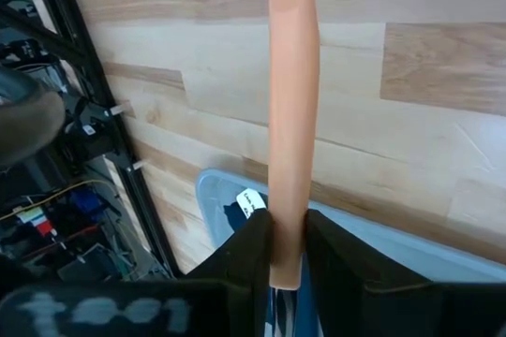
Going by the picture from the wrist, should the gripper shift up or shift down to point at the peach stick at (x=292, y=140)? Up
